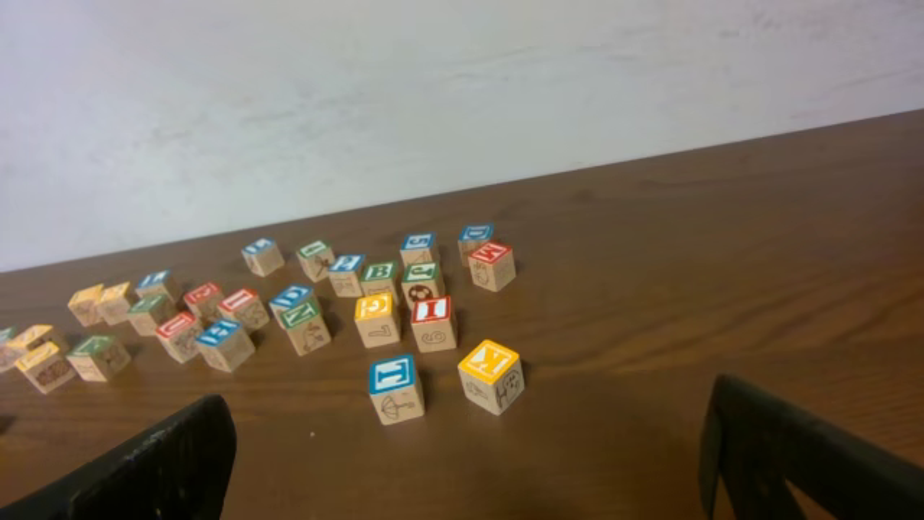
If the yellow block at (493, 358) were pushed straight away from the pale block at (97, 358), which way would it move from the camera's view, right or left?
right
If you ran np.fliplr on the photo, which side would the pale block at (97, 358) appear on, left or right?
right
